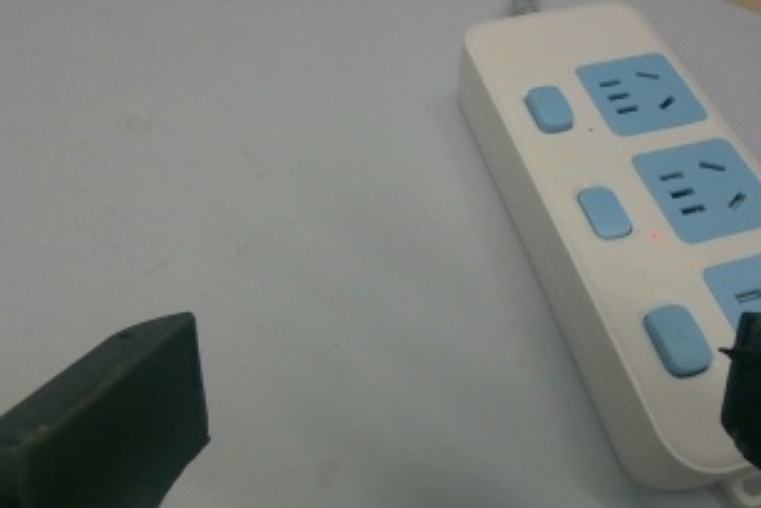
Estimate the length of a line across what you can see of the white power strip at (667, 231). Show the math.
True size ≈ 7.7 cm
Edges: (555, 316), (757, 164)
Size in pixels = √((757 - 555)² + (316 - 164)²) = 253 px
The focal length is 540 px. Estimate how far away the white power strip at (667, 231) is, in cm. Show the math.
Distance from the camera = focal length · true size / size in pixels = 540 · 7.7 / 253 = 16.4 cm
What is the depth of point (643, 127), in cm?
17.0
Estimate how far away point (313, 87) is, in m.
0.220
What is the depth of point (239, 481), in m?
0.144
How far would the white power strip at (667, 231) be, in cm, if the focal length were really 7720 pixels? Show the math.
Distance from the camera = focal length · true size / size in pixels = 7720 · 7.7 / 253 = 235.0 cm
